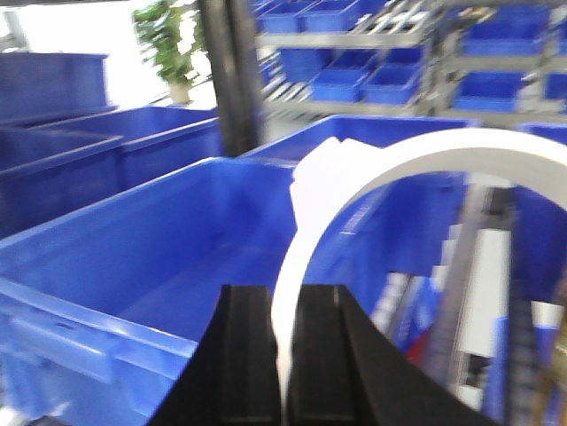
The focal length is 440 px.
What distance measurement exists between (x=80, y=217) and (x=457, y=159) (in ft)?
1.620

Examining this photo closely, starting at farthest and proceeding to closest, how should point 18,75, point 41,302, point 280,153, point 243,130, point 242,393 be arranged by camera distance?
point 18,75 → point 243,130 → point 280,153 → point 41,302 → point 242,393

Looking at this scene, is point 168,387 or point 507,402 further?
point 507,402

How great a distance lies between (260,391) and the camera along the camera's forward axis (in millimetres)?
77

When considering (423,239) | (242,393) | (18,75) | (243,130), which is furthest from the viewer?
(18,75)

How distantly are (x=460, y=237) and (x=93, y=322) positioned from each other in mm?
613

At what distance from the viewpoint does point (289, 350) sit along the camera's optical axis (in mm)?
96

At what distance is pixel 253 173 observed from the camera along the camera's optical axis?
706 mm

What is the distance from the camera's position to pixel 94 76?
1266 mm

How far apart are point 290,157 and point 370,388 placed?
837 millimetres

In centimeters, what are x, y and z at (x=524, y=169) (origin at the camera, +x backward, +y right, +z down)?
(-11.7, 6.4, -0.7)

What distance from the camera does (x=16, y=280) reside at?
463mm

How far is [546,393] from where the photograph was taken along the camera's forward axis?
344mm

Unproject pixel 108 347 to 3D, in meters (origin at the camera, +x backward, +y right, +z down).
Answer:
(-0.328, -0.128, 0.111)

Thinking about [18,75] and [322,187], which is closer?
[322,187]

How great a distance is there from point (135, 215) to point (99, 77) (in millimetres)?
844

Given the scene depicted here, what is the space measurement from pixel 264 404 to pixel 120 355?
29.6 cm

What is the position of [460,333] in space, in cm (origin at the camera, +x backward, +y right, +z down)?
(-52.5, 21.1, 16.1)

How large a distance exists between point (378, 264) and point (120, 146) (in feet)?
1.715

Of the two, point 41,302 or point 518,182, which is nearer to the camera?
point 518,182

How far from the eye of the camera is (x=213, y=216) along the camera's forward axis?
2.452 ft

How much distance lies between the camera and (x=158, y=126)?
1.258 meters

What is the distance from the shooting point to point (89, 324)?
32.3cm
